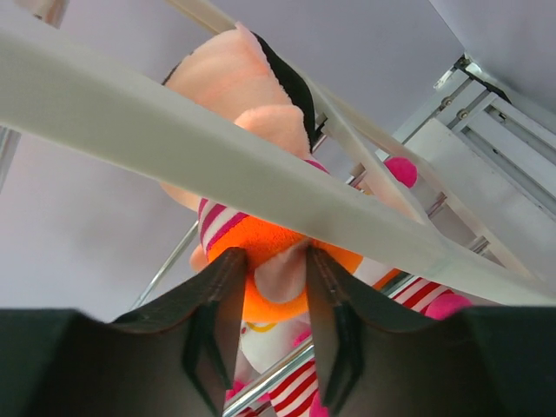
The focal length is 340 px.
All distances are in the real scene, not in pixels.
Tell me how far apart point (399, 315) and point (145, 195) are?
39.4cm

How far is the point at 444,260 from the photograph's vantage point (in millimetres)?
141

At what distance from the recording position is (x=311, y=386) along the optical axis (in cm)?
30.5

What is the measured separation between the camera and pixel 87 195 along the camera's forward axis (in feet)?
1.31

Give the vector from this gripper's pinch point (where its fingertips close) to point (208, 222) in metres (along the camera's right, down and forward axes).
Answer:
(-0.028, -0.012, 0.008)

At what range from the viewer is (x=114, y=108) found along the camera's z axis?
0.06 meters

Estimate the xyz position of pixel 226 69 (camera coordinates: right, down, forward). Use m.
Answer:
(-0.026, -0.071, 0.175)

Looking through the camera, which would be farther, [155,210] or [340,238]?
[155,210]

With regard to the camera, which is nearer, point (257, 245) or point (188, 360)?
point (188, 360)

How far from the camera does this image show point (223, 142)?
0.252 ft

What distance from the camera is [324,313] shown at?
99 mm

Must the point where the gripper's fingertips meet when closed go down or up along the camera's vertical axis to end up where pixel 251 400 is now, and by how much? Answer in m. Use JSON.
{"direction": "down", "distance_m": 0.099}

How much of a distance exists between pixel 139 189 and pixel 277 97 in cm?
29.6

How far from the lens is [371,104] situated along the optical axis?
411 millimetres

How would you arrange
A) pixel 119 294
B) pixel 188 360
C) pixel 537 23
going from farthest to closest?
pixel 119 294, pixel 537 23, pixel 188 360

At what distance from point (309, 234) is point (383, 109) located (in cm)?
35.9

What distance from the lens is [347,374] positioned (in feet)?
0.22

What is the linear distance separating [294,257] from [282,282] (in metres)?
0.01

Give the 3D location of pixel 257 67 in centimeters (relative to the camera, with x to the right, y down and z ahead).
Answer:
(-1.0, -7.2, 17.6)

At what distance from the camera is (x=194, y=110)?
0.250 feet

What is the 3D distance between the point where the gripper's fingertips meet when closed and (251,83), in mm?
84

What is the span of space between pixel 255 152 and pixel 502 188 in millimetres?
314

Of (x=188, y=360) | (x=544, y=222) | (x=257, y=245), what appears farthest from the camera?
(x=544, y=222)

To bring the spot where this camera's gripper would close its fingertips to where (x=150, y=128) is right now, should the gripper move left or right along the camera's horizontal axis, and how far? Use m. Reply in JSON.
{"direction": "left", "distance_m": 0.022}

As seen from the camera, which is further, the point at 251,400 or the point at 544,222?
the point at 544,222

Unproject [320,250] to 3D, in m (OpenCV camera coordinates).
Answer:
(0.017, 0.017, 0.133)

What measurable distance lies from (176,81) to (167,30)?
167 millimetres
